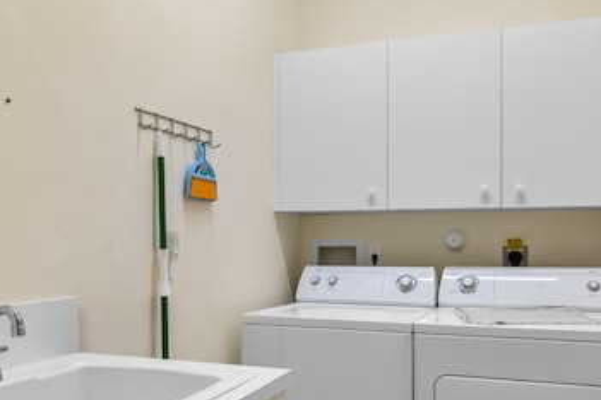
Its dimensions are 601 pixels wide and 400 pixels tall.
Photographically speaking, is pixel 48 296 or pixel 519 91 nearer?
pixel 48 296

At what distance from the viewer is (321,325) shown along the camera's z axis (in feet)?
6.19

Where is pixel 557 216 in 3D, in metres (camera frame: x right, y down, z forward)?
(1.17, 0.07, 2.25)

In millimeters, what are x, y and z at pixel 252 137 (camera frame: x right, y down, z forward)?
(-195, -260, 2299)

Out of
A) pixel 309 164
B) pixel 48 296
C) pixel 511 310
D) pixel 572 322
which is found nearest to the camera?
pixel 48 296

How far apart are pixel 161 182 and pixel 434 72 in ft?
4.06

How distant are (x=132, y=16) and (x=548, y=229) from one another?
1857 millimetres

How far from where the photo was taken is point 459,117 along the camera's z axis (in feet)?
7.11

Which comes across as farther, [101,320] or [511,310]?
[511,310]

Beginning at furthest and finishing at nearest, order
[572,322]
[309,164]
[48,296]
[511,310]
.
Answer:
1. [309,164]
2. [511,310]
3. [572,322]
4. [48,296]

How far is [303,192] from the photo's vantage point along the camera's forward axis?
2.39 m

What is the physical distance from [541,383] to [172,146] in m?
1.44

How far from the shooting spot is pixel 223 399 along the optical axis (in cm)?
94

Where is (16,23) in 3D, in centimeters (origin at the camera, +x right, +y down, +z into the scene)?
(-65, -41, 134)

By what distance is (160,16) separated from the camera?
1.80 metres

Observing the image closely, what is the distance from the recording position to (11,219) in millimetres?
1286

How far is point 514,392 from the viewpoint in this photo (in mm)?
1589

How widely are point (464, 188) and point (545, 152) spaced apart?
13.6 inches

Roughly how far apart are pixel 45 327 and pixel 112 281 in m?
0.25

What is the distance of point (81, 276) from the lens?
4.73 ft

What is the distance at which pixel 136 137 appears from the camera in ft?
5.44

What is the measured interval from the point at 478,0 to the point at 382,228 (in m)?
1.17

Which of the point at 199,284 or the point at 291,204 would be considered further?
the point at 291,204
